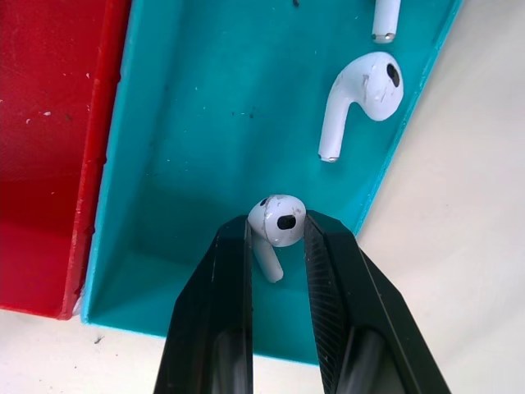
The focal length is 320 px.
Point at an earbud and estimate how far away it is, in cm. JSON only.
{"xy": [276, 221], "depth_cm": 9.2}
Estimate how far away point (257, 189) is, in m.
0.112
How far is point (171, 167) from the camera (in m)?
0.106
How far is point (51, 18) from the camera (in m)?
0.093
